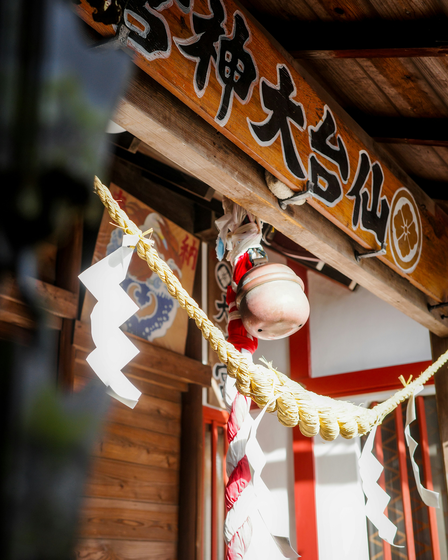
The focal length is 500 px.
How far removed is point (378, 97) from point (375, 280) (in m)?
1.05

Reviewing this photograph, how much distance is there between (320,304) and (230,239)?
330 centimetres

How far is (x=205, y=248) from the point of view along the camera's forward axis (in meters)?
5.34

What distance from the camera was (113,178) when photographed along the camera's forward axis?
4.21m

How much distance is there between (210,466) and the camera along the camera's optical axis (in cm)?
497

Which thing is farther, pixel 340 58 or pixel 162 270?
pixel 340 58

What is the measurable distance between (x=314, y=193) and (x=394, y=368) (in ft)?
9.47

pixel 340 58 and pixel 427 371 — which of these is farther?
pixel 427 371

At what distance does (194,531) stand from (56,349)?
239 cm

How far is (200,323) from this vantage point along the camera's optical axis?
167 centimetres

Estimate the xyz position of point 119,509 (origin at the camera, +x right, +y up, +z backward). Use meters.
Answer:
(-0.81, -1.78, -3.88)

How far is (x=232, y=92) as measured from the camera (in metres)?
1.84

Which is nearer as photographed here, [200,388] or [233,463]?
[233,463]

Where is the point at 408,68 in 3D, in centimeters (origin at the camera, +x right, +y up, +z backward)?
(95, 109, -259)

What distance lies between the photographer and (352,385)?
4.83m

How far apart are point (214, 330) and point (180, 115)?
74cm

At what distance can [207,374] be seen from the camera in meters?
4.82

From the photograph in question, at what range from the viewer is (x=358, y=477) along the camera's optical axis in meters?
4.64

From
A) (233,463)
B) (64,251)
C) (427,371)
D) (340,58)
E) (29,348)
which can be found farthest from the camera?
(64,251)

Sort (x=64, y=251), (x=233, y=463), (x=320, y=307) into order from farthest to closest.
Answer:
(x=320, y=307)
(x=64, y=251)
(x=233, y=463)

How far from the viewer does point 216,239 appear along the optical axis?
523cm

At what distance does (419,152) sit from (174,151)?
211cm

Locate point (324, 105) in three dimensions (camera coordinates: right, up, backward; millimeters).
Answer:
(503, 877, -2516)
